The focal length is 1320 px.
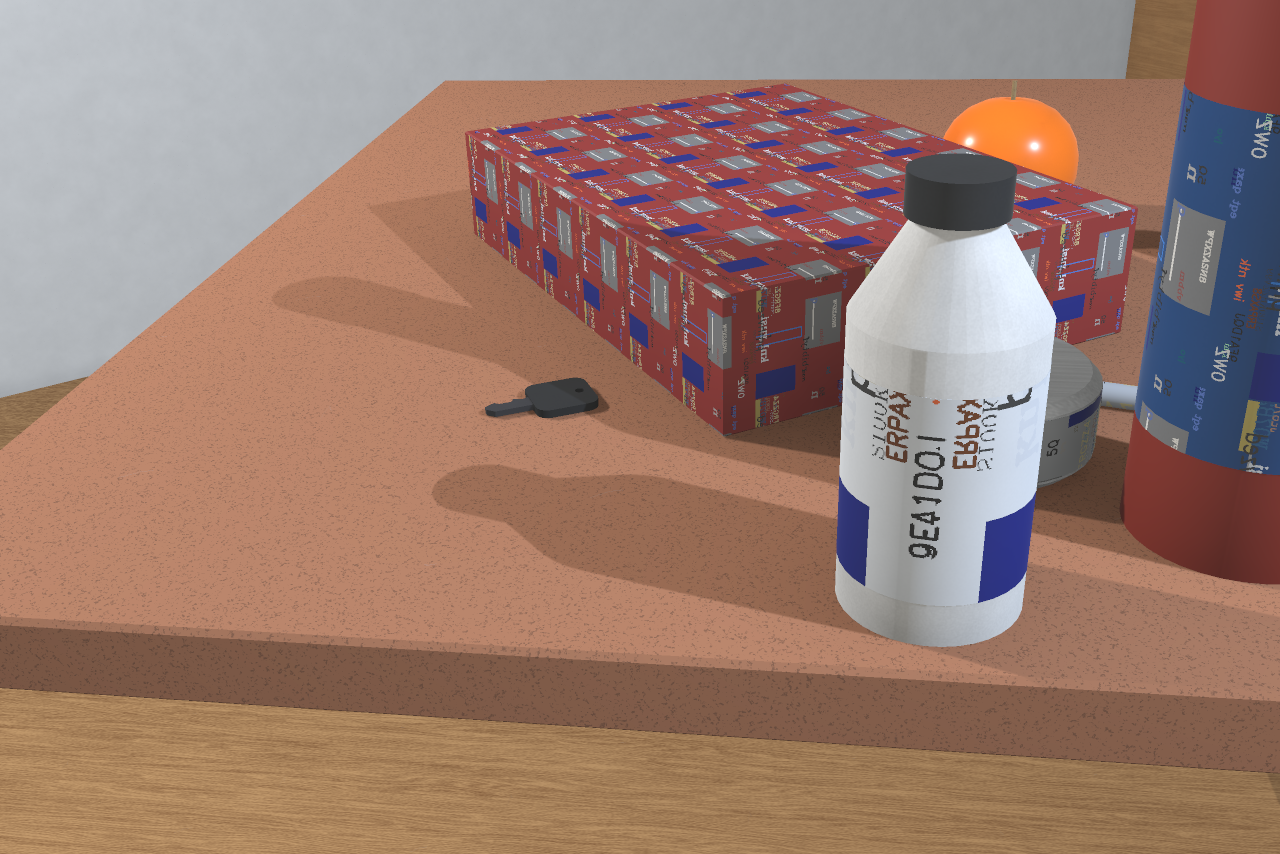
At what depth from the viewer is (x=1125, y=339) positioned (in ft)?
1.97

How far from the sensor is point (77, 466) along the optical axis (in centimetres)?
52.5

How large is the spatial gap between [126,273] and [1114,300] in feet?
8.74

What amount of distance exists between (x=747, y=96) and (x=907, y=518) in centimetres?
46.1

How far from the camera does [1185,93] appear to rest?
0.40 m

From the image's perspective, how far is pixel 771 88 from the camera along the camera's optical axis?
804 millimetres

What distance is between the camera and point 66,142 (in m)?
2.72

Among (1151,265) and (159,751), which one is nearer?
(1151,265)

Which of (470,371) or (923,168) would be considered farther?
(470,371)

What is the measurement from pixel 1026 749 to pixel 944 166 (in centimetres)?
17.5

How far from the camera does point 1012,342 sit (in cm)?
36.0

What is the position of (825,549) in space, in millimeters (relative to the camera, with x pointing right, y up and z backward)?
(64, -42, -453)

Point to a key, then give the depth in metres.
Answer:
[550, 399], 0.557 metres

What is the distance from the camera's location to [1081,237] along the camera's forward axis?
573 millimetres

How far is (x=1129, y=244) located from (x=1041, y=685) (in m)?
0.27

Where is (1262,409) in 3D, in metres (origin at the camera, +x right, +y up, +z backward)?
(0.189, 0.005, -0.401)

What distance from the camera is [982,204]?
35.4 centimetres
